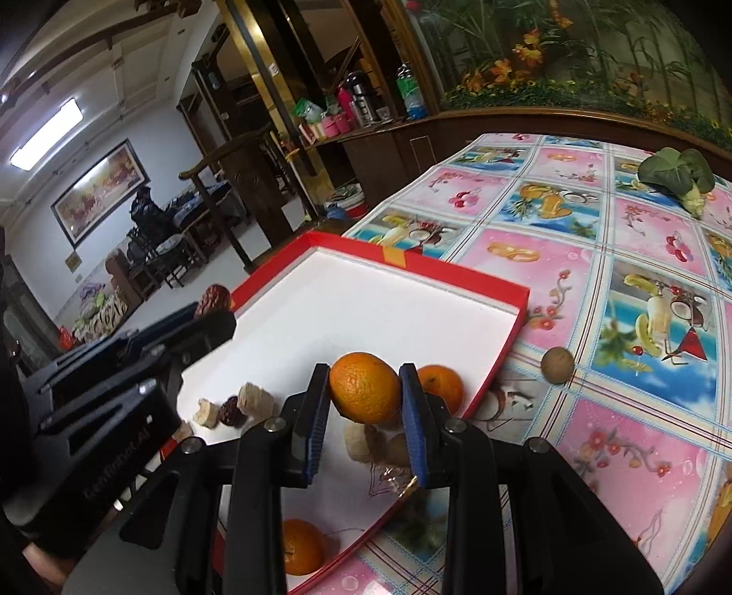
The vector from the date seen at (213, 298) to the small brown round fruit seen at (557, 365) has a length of 19.4 cm.
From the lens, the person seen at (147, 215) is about 242.5 cm away.
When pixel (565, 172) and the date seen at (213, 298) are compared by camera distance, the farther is pixel (565, 172).
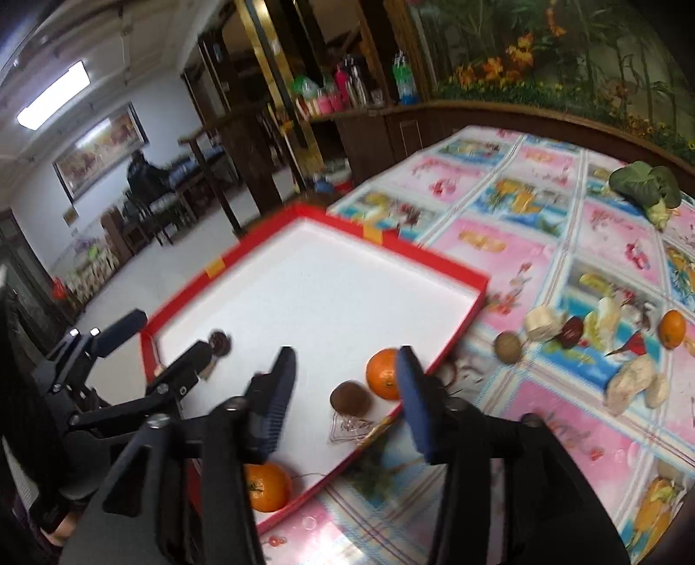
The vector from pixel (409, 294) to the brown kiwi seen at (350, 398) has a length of 10.5 cm.
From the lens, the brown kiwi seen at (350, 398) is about 15.6 cm away.
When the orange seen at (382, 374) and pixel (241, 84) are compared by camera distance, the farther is pixel (241, 84).
